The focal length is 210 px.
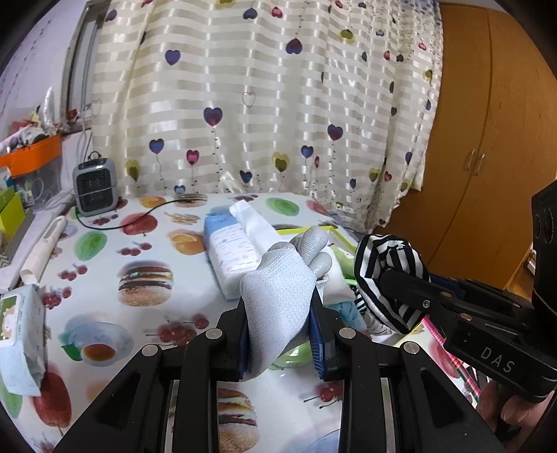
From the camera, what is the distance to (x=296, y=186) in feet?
2.59

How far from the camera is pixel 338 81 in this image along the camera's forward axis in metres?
0.61

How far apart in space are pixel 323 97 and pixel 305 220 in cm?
47.9

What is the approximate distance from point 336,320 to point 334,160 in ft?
2.75

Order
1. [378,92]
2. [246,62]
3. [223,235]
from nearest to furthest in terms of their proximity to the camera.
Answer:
1. [223,235]
2. [246,62]
3. [378,92]

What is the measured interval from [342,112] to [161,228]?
734 millimetres

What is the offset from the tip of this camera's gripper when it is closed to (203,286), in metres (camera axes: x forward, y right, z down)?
(0.173, -0.112, 0.040)

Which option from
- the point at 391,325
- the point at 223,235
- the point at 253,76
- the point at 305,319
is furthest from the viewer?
the point at 253,76

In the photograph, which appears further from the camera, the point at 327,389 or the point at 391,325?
the point at 327,389

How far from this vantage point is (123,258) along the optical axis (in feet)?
1.01

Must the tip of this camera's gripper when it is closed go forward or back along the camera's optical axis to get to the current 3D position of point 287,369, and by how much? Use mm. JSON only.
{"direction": "forward", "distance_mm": 89}

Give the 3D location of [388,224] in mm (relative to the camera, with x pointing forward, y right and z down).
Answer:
(1063, 603, -69)

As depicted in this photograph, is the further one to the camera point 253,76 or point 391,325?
point 253,76

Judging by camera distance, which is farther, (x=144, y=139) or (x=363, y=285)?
(x=144, y=139)

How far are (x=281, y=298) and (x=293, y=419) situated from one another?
0.611 ft

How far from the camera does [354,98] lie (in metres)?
0.67

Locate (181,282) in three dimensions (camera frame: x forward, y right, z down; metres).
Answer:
(0.300, -0.147, 0.070)

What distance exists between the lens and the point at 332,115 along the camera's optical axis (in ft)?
2.29

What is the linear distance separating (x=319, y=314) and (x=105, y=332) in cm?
27.9

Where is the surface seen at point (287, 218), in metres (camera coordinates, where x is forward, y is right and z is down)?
(0.523, 0.023, -0.044)

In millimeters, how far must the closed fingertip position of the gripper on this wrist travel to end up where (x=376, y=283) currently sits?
67

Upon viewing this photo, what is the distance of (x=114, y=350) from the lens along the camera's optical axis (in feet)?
0.58

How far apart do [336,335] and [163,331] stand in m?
0.24

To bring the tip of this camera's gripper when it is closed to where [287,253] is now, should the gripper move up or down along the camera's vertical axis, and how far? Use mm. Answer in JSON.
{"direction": "up", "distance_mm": 26}

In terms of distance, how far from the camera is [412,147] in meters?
0.77

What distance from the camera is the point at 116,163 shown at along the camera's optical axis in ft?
1.56

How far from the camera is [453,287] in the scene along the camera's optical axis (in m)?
0.11
